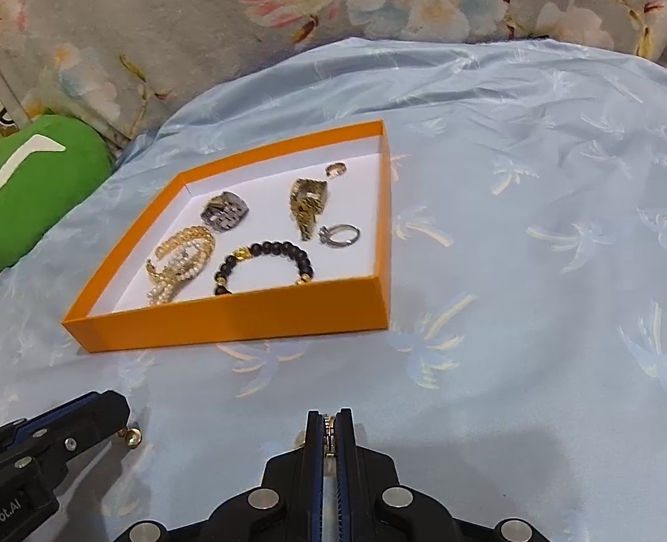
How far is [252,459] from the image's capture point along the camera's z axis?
0.437ft

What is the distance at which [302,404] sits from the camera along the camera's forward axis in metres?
0.15

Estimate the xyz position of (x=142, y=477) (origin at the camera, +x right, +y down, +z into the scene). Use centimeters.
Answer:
(-8.7, 9.0, 13.6)

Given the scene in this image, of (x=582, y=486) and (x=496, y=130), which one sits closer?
(x=582, y=486)

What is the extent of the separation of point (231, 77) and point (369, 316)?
1.779ft

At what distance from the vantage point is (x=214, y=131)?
0.50 meters

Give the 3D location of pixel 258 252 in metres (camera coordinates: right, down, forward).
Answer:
(-0.048, -0.013, 0.244)

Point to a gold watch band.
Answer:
(307,203)

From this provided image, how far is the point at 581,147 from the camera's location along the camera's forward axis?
24.7 centimetres

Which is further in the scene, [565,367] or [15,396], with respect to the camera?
[15,396]

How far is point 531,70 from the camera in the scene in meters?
0.36

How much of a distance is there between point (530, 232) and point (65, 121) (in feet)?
2.56

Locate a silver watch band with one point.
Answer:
[225, 212]

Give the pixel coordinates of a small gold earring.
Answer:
(329, 440)

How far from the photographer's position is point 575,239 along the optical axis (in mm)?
177

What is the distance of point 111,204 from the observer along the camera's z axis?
464mm

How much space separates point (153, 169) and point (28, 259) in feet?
0.82

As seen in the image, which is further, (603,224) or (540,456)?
(603,224)

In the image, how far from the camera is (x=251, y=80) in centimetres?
47.3

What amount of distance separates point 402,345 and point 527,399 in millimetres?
58
